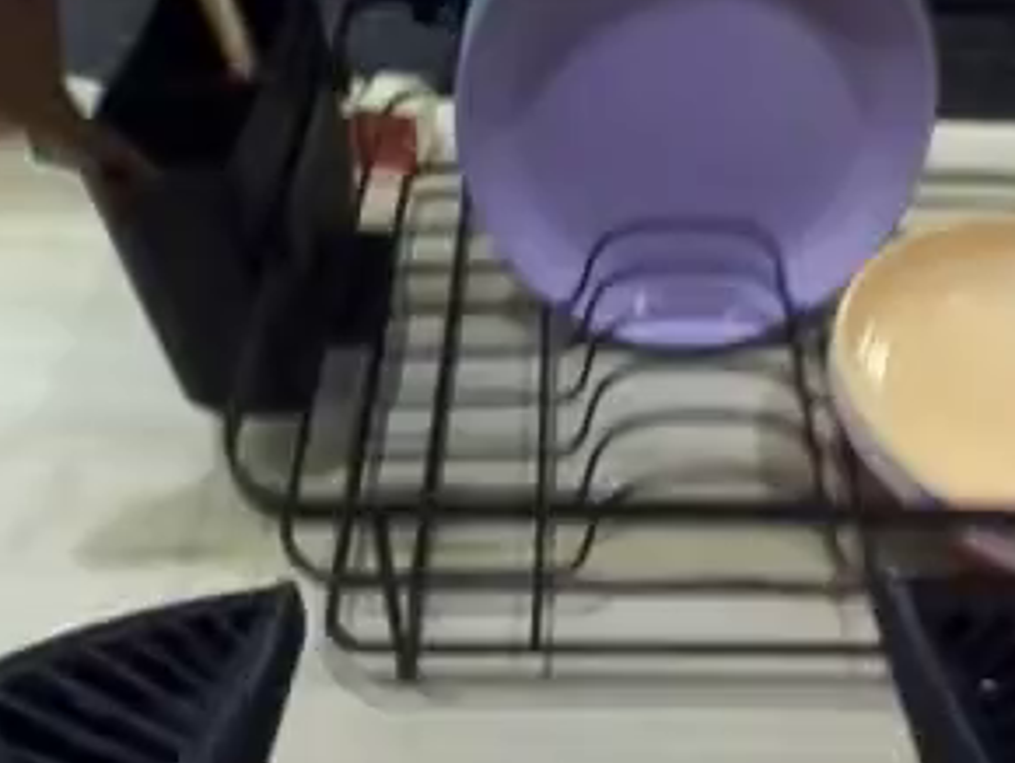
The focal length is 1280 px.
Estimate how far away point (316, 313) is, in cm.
44.7
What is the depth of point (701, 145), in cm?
49.1
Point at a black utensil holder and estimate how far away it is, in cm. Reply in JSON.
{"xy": [225, 232], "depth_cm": 38.0}
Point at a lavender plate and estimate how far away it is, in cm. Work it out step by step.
Position in the image: (701, 61)
Opposite edges: (460, 106), (932, 106)
Size in pixels = 932 − 460 = 472 px
Physical size ≈ 17.4 cm
Depth = focal length × physical size / size in pixels = 1280 × 17.4 / 472 = 47.2 cm
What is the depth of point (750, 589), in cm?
43.4
